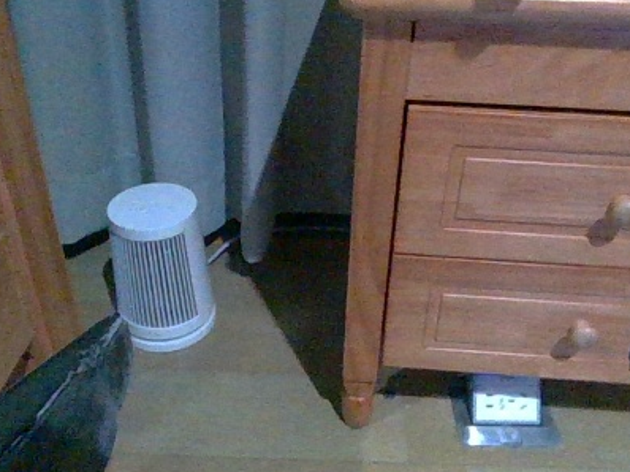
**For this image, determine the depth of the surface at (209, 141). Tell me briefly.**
The distance between the lens and the surface at (209, 141) is 82.5 centimetres.

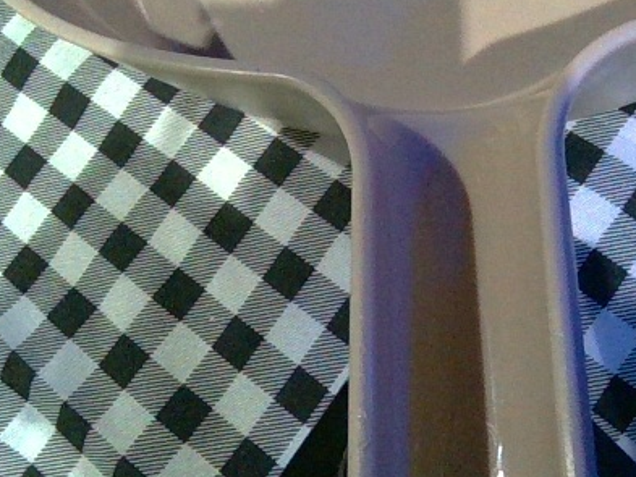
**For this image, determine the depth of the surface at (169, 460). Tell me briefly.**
The distance between the lens and the surface at (169, 460) is 15.6 centimetres.

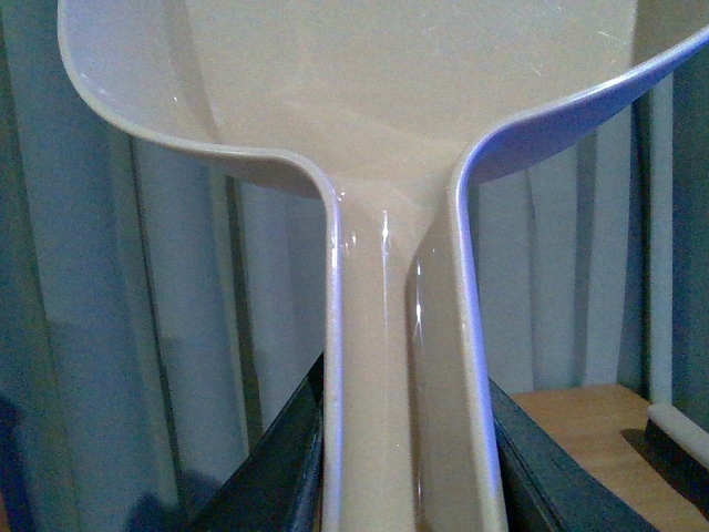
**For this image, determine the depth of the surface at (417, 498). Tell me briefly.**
The distance between the lens and the surface at (417, 498) is 8.5 centimetres.

